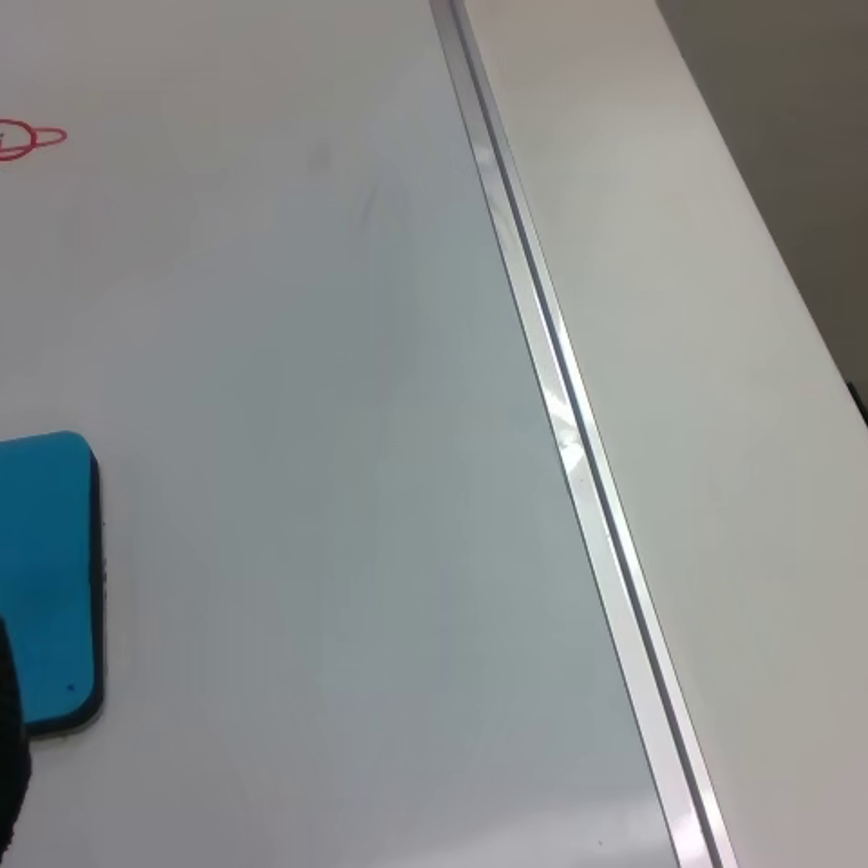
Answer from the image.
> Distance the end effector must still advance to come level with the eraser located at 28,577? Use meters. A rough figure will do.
roughly 0.25 m
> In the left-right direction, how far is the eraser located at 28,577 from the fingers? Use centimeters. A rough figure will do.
left 16 cm
